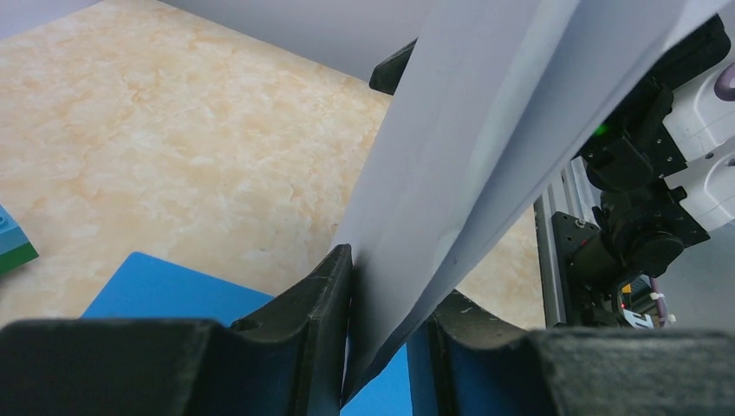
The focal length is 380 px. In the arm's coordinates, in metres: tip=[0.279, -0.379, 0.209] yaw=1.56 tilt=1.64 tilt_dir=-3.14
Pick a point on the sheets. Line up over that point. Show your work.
Sheets: pixel (485, 130)
Going straight down, the gripper lands at: (373, 256)
Gap right in the image ≈ 0.002 m
Gap up in the image ≈ -0.029 m (as if seen from straight overhead; perspective puts the point's pixel above the landing spot)
Image right, in the arm's axes = (cos(yaw), sin(yaw)) = (cos(1.56), sin(1.56)) = (0.011, 1.000)
Image up, in the arm's axes = (-sin(yaw), cos(yaw)) = (-1.000, 0.011)
Move = gap right × image right + gap up × image up = 0.002 × (0.011, 1.000) + (-0.029) × (-1.000, 0.011) = (0.029, 0.002) m
Target = tip + move = (0.279, -0.379) + (0.029, 0.002) = (0.308, -0.377) m
Length of the move = √(0.029² + 0.002²) = 0.029 m
Lined up already (within 0.02 m)? 0.029 ≥ 0.02, so no
